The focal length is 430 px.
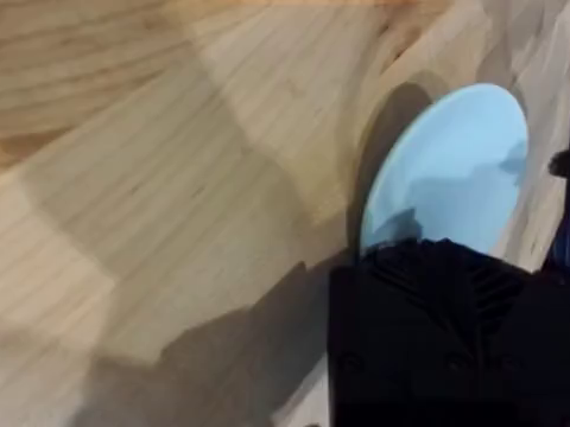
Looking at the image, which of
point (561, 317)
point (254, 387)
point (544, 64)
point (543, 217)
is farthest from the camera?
point (543, 217)

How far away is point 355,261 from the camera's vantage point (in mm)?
179

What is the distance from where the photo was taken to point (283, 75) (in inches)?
5.29

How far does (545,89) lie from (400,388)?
379 millimetres

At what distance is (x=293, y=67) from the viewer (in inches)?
5.41

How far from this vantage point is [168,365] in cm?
12.3

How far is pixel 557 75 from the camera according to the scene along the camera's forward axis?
40.5 cm

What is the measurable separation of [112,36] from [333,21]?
7.9 centimetres

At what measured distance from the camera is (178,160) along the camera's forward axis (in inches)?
4.45

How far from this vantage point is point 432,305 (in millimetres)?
142

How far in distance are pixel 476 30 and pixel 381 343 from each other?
0.646 ft

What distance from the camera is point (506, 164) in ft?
0.644

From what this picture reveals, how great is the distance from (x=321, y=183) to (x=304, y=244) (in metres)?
0.024

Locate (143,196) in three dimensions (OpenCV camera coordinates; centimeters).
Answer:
(-3.4, -0.4, 10.8)

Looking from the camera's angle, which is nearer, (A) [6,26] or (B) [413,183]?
(A) [6,26]

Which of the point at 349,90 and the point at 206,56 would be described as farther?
the point at 349,90

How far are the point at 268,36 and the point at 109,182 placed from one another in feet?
0.204

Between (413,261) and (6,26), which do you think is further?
(413,261)

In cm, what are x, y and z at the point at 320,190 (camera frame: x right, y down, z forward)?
(1.3, -0.9, 15.9)

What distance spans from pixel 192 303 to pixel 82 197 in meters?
0.044

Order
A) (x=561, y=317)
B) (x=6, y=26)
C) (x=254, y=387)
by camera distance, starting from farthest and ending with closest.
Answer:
1. (x=254, y=387)
2. (x=561, y=317)
3. (x=6, y=26)

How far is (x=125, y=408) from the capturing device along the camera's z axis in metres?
0.115

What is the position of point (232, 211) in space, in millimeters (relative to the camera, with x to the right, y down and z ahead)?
(-15, -1, 129)
